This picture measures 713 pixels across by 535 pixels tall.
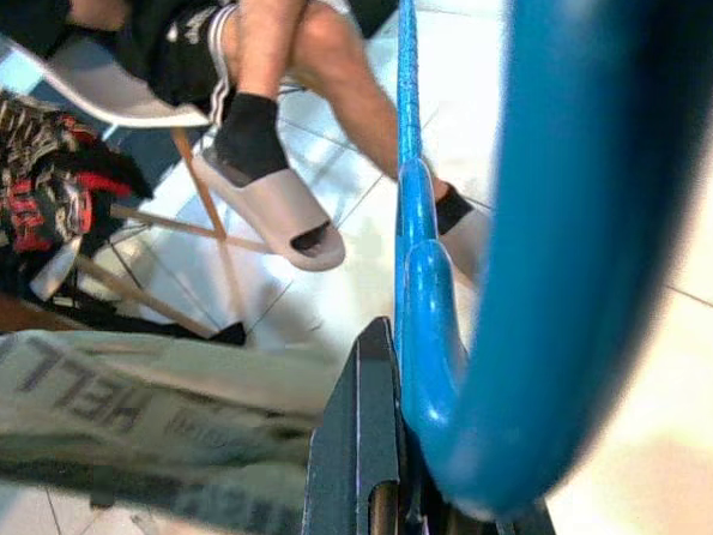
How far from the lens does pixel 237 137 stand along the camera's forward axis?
28.38 inches

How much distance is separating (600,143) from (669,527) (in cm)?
81.7

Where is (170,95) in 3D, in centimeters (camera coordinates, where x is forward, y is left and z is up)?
(94.5, 36.1, 33.4)

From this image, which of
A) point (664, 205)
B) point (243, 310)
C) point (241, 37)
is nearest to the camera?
point (664, 205)

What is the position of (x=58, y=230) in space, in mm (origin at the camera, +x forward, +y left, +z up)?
(899, 550, 67)

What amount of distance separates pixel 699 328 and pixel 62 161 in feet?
3.796

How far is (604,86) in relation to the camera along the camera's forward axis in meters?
0.040

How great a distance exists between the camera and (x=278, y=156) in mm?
731

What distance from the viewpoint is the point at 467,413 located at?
5.4cm

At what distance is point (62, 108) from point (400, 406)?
115.8 centimetres

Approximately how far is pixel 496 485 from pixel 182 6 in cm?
98.7

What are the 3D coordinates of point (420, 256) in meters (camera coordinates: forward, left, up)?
(0.090, -0.012, 0.002)

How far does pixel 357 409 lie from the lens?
72mm

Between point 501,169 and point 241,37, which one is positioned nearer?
point 501,169

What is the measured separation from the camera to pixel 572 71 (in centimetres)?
4.1

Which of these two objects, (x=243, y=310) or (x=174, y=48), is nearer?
(x=174, y=48)

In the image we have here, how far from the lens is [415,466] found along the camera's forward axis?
0.222ft

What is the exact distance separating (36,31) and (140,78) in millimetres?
181

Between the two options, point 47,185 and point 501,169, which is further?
point 47,185

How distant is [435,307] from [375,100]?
0.794 m

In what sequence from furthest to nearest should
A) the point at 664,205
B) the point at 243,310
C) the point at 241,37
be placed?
the point at 243,310, the point at 241,37, the point at 664,205

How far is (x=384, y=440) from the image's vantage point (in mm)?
67

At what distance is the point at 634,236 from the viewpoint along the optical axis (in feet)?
0.138
